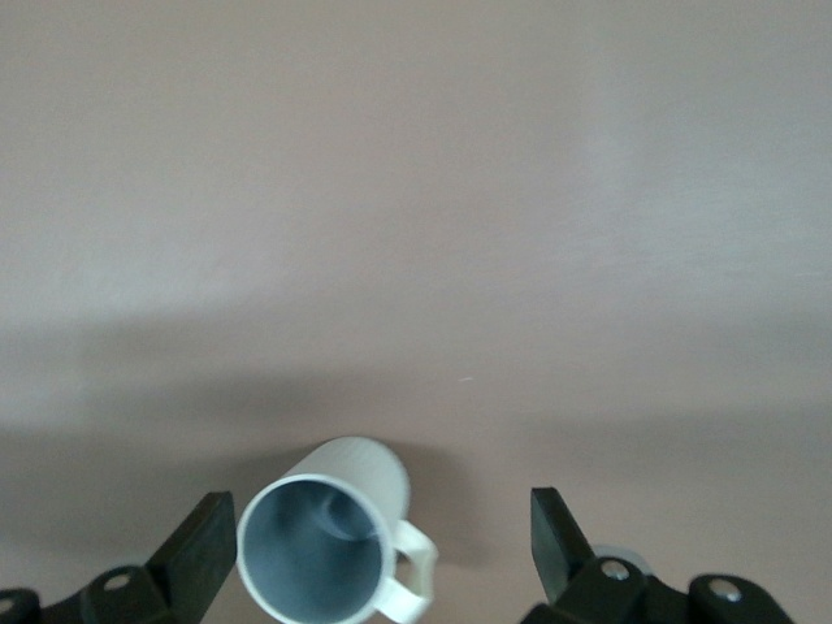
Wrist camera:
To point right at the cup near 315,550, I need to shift 5.2 centimeters to the left and 10.1 centimeters down.
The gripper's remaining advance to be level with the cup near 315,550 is 13.2 centimeters.
